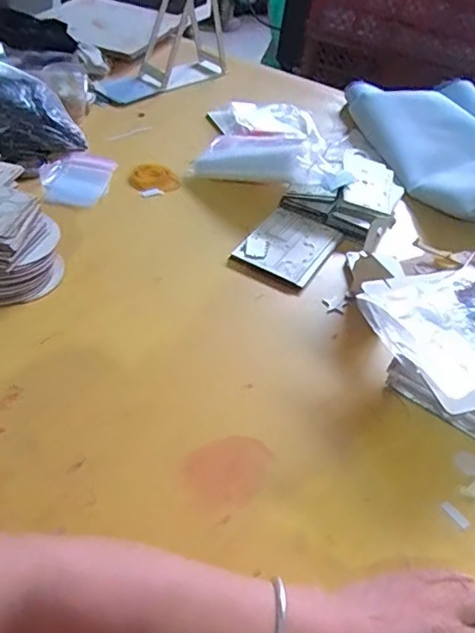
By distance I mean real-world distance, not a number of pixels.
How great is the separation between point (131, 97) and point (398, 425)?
2.827 ft

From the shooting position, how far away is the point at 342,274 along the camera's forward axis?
770mm

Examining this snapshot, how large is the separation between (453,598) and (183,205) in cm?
62.5

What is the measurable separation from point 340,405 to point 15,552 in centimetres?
38.2

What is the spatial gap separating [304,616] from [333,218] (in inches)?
22.78

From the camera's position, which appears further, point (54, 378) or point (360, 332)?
point (360, 332)

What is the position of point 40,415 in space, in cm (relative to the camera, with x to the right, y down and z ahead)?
(-19.6, 9.8, 54.6)

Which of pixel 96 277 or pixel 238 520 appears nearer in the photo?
pixel 238 520

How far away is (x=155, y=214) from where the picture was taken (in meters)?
0.827

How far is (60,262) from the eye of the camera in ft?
2.292

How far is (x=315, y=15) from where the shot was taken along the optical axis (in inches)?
62.97

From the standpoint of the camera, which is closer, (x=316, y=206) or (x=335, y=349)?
(x=335, y=349)

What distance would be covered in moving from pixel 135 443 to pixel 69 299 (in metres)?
0.220

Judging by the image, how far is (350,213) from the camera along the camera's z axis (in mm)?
833

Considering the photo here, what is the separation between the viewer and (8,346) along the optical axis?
0.606 m

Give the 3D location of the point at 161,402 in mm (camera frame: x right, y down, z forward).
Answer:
(-81, 91, 584)

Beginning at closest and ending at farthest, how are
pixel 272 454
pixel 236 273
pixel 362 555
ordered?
pixel 362 555, pixel 272 454, pixel 236 273

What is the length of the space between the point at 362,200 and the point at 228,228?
8.49 inches

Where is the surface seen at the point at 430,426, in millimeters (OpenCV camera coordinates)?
(205, 117, 592)

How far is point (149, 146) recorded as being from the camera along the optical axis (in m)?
1.080

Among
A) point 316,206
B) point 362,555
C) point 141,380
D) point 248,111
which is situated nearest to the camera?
point 362,555

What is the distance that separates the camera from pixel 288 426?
1.869ft

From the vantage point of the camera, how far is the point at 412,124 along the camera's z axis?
1048 mm
